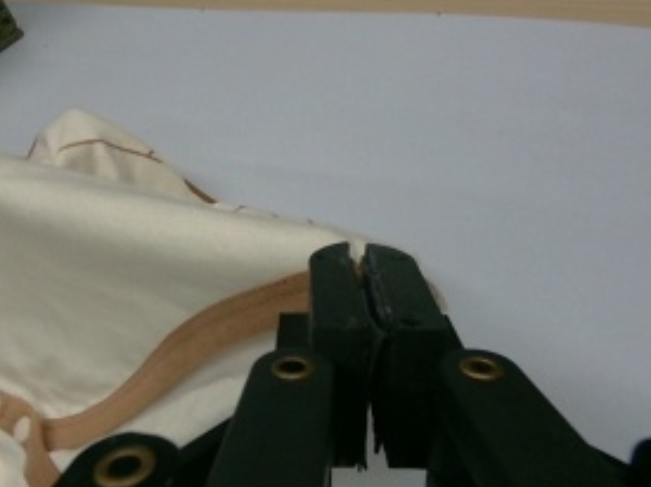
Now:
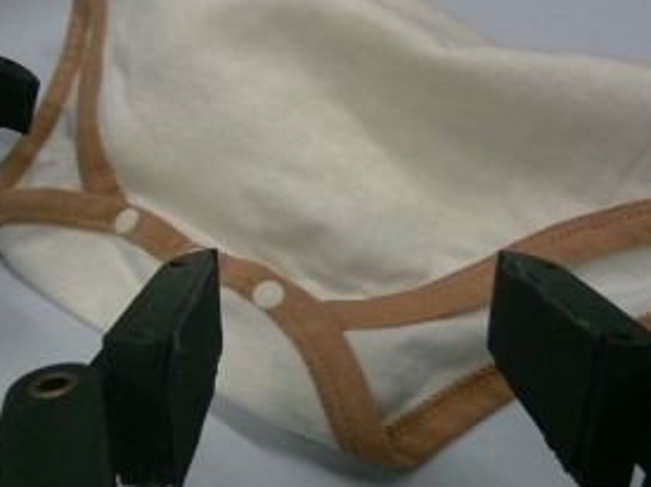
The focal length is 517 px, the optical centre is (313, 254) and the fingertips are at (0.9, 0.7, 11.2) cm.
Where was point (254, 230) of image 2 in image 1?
[22, 368]
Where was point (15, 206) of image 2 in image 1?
out of view
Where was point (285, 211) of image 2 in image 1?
[35, 349]
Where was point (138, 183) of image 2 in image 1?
out of view
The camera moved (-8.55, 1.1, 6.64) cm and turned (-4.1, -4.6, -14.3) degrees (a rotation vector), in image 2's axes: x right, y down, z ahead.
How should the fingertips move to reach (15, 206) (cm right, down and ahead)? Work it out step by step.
Match in image 1: out of view, so can't triangulate
Estimated depth ≈ 17.6 cm
Right of the camera ≈ -10.3 cm
Down from the camera ≈ -1.6 cm
Offset = (right, down, depth) − fingertips = (-10.3, -1.6, 17.6) − (0.9, 0.7, 11.2) = (-11.2, -2.3, 6.4) cm
Between the fingers? no
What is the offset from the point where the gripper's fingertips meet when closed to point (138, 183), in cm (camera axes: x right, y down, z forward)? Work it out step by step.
Match in image 1: out of view, so can't triangulate
Estimated depth ≈ 17.0 cm
Right of the camera = (x − centre x) × depth ÷ focal length = (138 − 313) × 17.0 ÷ 517 = -5.8 cm
Down from the camera = (y − centre y) × depth ÷ focal length = (183 − 254) × 17.0 ÷ 517 = -2.3 cm
Offset = (right, down, depth) − fingertips = (-5.8, -2.3, 17.0) − (0.9, 0.7, 11.2) = (-6.7, -3.0, 5.8) cm
Between the fingers? no
